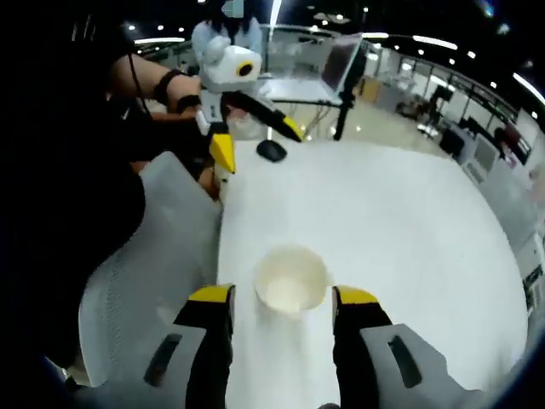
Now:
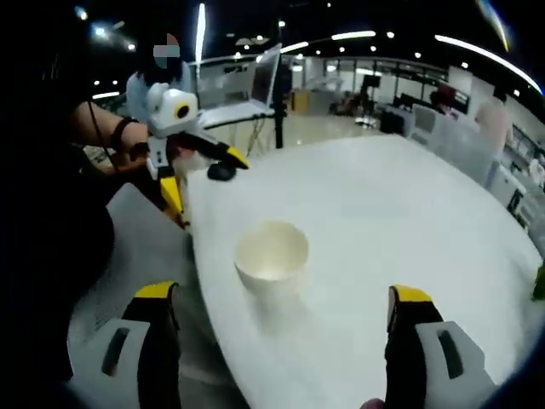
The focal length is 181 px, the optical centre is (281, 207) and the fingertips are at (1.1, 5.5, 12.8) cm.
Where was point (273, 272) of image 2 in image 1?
[288, 304]
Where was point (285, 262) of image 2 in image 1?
[301, 298]
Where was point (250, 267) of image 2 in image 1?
[268, 293]
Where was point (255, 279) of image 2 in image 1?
[269, 307]
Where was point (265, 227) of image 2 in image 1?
[291, 254]
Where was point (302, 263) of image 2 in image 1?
[316, 304]
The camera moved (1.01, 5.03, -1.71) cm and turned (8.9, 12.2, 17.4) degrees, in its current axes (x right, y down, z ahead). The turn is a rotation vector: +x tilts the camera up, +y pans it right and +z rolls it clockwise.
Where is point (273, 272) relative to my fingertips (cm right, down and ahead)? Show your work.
Match in image 1: (288, 304)
Lens distortion: too large to triangulate
Estimated depth ≈ 15.8 cm
Right of the camera ≈ -0.7 cm
Down from the camera ≈ 6.0 cm
From the fingertips = (right, down, depth) - fingertips = (-0.7, 6.0, 15.8) - (1.1, 5.5, 12.8) = (-1.8, 0.5, 3.0) cm
Between the fingers? no
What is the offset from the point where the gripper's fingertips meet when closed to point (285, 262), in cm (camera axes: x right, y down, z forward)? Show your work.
Match in image 1: (301, 298)
Lens distortion: small
Corrected for the turn = (301, 298) rotated by (-8.9, -12.2, -17.4) degrees = (296, 329)
Disparity in y = 329 - 262 = 67 px
Pixels from centre = 329 - 207 = 122 px
Depth = (focal length · move down - pixels from centre · move ahead) / disparity = (181 · 5.03 - 122 · (-1.71)) / 67 = (910.43 - (-208.62)) / 67 = 1119.05 / 67 = 16.7 cm
Right of the camera ≈ 0.3 cm
Down from the camera ≈ 5.3 cm
From the fingertips = (right, down, depth) - fingertips = (0.3, 5.3, 16.7) - (1.1, 5.5, 12.8) = (-0.8, -0.2, 3.9) cm
Between the fingers? no
